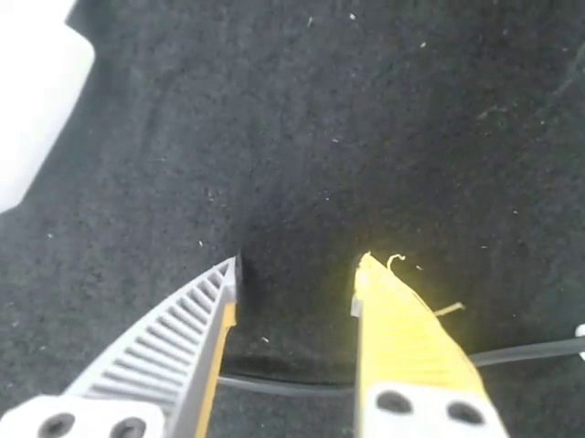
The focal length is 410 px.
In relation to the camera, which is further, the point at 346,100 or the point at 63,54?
the point at 346,100

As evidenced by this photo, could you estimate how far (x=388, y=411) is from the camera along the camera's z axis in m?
0.070

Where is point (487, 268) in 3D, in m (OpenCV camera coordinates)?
(0.061, 0.017, 0.124)

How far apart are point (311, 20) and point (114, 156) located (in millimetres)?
63

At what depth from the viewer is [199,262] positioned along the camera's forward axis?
0.391ft

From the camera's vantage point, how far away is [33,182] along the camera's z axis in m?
0.112

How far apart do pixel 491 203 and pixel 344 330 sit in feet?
0.187

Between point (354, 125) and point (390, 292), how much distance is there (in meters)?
0.046

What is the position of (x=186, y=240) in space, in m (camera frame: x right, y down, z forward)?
(-0.027, 0.008, 0.118)

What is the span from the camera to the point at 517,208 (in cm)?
12.1

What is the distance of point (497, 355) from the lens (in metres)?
0.130

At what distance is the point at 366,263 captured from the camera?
11.7 cm

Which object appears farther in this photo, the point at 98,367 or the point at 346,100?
the point at 346,100

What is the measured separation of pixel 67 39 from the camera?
3.53 inches

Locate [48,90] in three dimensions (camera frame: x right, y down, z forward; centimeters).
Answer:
(-5.2, -2.7, 9.2)

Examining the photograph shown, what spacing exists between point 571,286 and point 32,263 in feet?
0.522

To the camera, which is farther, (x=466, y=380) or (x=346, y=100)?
(x=346, y=100)

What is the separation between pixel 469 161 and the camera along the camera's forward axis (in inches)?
4.65

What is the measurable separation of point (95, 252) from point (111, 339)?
0.088 feet

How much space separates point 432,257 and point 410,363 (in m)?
0.049

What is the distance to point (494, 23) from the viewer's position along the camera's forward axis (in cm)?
11.1
